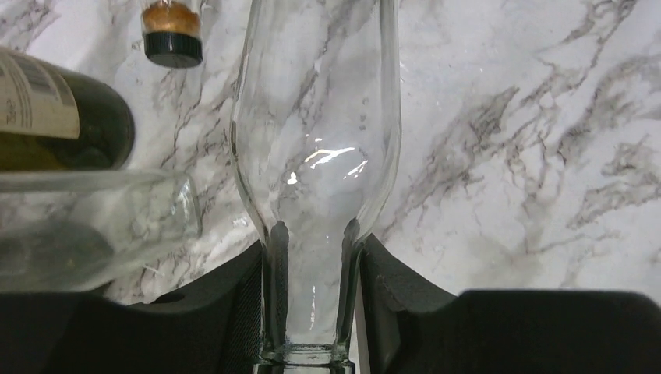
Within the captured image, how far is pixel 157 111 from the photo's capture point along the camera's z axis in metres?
0.241

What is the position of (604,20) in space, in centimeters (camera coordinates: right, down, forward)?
(17.3, -10.9, 21.4)

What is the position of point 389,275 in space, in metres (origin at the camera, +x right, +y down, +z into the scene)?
(0.015, 0.022, 0.089)

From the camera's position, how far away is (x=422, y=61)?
0.224m

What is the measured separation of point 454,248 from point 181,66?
206 mm

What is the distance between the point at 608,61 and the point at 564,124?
0.047 metres

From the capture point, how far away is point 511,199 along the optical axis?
0.227m

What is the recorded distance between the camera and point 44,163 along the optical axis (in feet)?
0.584

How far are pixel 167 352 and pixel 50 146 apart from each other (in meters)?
0.186

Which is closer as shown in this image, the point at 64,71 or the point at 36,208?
the point at 64,71

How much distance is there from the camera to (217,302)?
2.65 inches

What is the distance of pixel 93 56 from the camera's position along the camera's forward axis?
0.241m

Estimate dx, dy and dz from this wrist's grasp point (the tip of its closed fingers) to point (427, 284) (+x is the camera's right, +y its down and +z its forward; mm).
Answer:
(31, 5, -65)

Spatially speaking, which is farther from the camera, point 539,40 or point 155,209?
point 155,209

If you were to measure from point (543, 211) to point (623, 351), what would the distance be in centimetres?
22.6

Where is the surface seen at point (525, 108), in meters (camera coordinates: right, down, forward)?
(0.127, -0.054, 0.221)

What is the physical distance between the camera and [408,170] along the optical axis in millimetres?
230

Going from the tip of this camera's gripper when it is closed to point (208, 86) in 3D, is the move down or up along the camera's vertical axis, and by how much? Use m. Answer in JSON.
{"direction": "up", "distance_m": 0.092}

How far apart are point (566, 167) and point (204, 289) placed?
0.237 meters

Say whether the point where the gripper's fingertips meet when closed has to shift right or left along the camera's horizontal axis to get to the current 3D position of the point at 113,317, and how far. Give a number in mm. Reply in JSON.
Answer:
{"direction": "left", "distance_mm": 17}

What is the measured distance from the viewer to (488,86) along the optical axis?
222mm

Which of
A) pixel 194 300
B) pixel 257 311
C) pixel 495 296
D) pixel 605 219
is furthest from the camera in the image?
pixel 605 219

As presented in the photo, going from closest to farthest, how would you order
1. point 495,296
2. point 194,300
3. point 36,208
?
point 495,296
point 194,300
point 36,208

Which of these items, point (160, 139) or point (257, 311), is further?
point (160, 139)

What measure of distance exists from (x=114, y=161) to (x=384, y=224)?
0.190m

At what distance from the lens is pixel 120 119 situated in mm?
226

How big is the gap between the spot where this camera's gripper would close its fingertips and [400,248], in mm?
104
